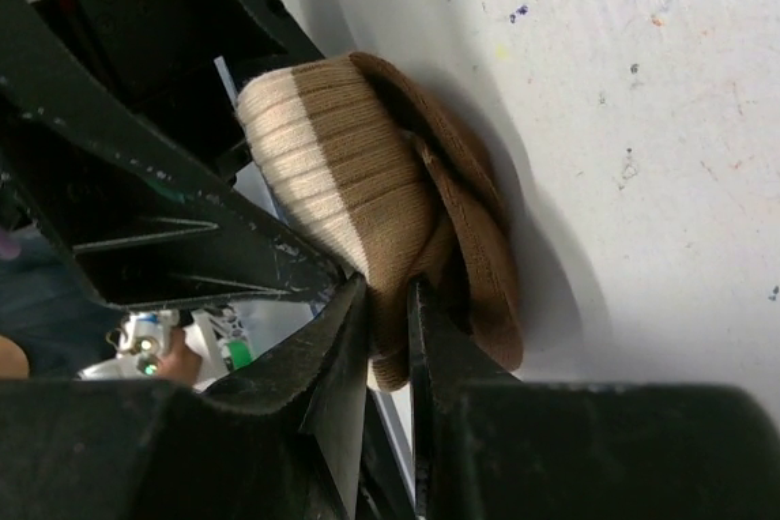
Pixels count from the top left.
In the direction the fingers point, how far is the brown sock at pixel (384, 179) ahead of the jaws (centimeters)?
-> 1.5 centimetres
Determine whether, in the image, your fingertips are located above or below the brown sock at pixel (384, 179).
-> below
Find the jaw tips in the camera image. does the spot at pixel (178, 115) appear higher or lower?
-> higher
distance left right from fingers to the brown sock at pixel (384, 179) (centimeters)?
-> 0.1 centimetres left
